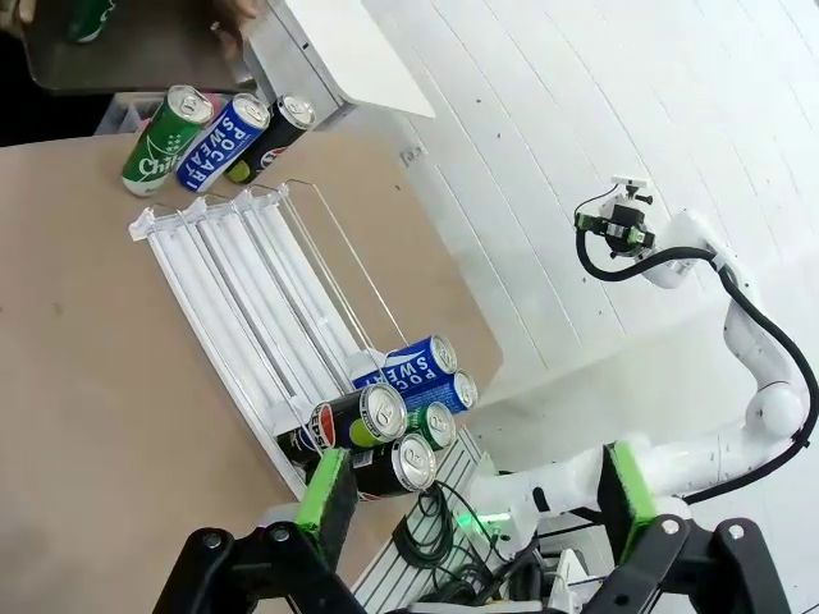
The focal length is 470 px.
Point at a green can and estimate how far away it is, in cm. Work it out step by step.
Position in the image: (433, 421)
Edge pixels: (423, 408), (441, 449)
Apparent span = √((441 − 423)² + (449 − 408)²) = 45 px
True span ≈ 4.7 cm
Depth = focal length × true span / apparent span = 470 × 4.7 / 45 = 49.1 cm
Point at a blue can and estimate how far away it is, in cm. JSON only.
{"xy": [243, 120], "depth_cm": 44.3}
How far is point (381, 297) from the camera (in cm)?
75.0
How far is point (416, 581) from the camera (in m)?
0.738
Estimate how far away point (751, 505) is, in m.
1.575
